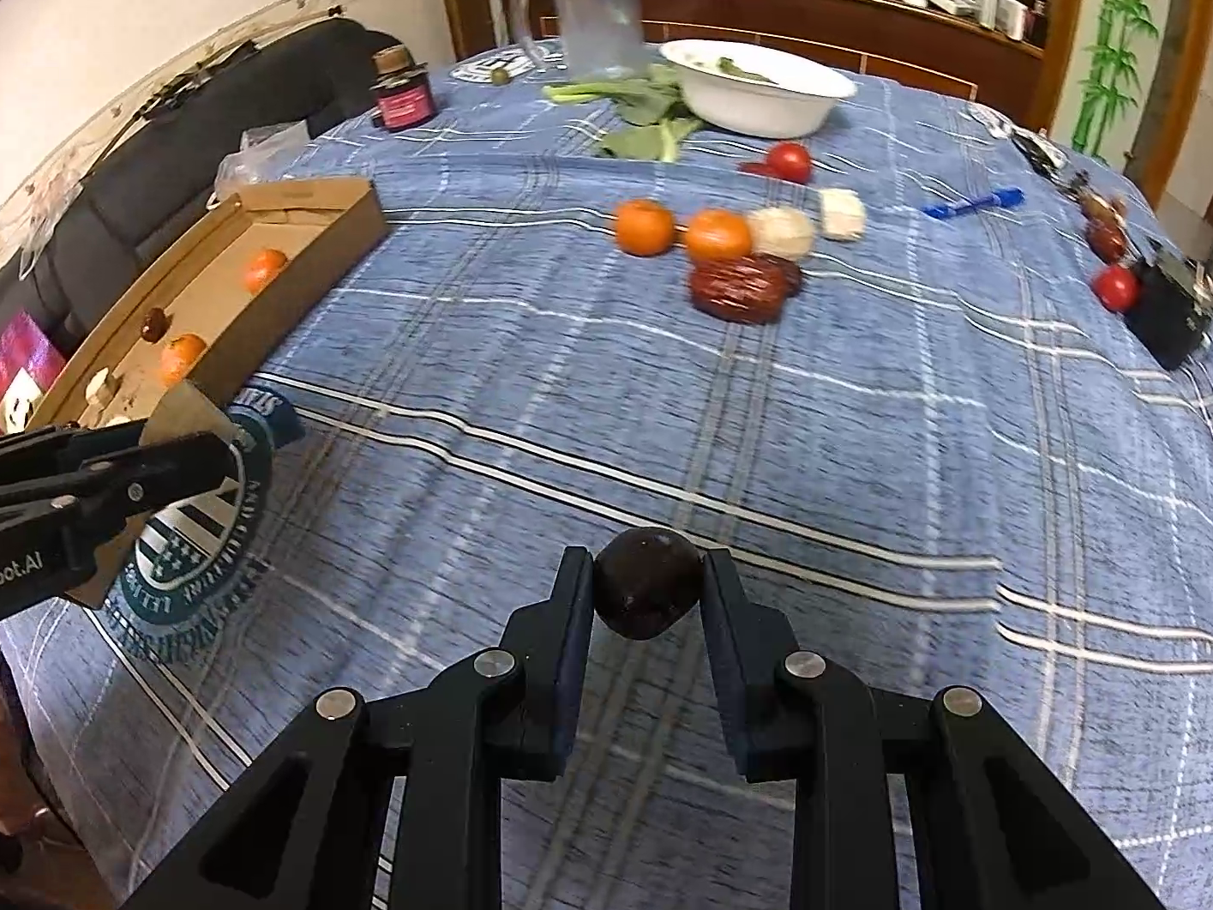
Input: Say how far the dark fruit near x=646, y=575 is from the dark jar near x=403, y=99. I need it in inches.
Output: 20.4 in
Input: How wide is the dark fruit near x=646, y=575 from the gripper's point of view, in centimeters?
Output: 2.7 cm
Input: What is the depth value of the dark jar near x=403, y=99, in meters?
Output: 0.408 m
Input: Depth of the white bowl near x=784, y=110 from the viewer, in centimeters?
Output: 31.4 cm
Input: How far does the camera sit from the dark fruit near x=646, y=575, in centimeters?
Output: 11.1 cm
